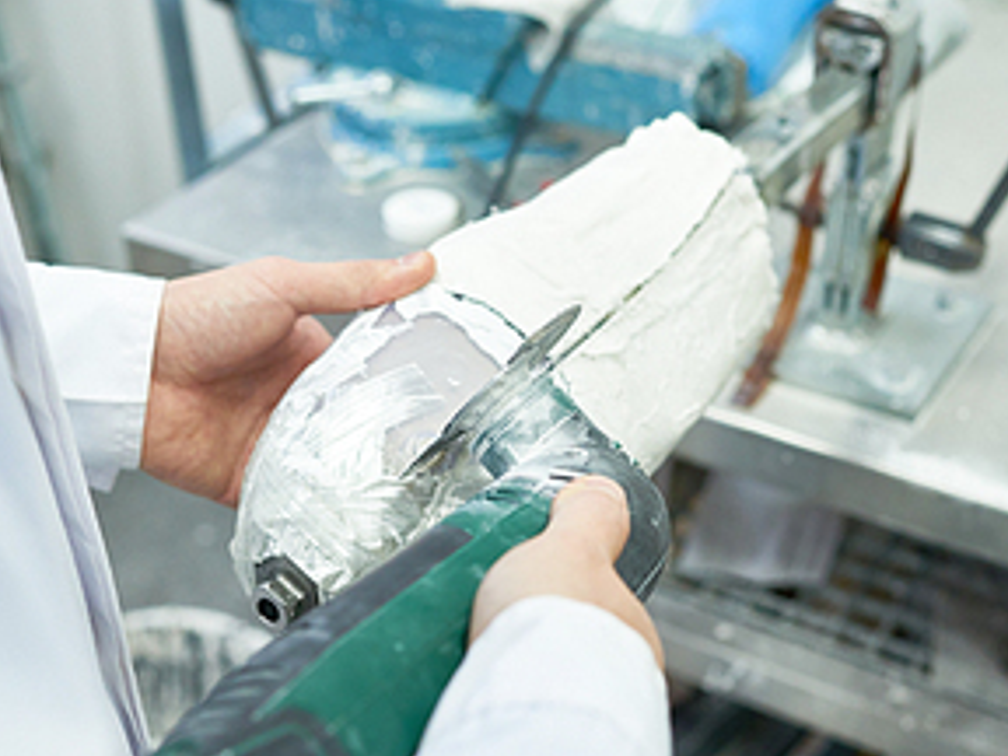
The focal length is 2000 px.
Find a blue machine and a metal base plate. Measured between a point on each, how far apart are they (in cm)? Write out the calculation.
Blue machine: pixel (411, 15), depth ≈ 149.5 cm
Metal base plate: pixel (887, 348), depth ≈ 135.5 cm
Offset in the image plane ≈ 41.3 cm
Depth offset = 149.5 - 135.5 = 14.0 cm
Distance = sqrt(offset in the image plane^2 + depth offset^2) = sqrt(41.3^2 + 14.0^2) = 43.6 cm
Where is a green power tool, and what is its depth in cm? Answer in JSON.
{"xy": [379, 635], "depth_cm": 84.6}
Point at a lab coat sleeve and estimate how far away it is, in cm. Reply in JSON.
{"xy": [99, 358], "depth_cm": 110.3}
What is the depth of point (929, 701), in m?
1.374
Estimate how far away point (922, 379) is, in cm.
132.2
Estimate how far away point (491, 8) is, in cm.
145.2
